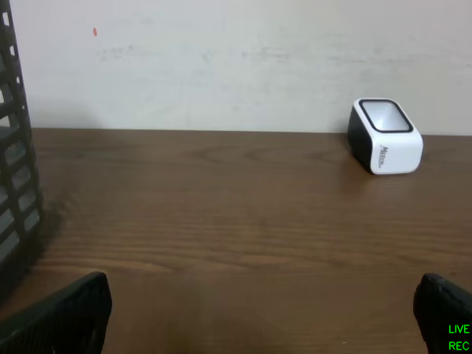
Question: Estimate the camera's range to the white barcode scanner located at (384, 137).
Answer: About 480 millimeters.

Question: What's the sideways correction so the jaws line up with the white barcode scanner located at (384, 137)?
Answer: Right: 184 millimeters.

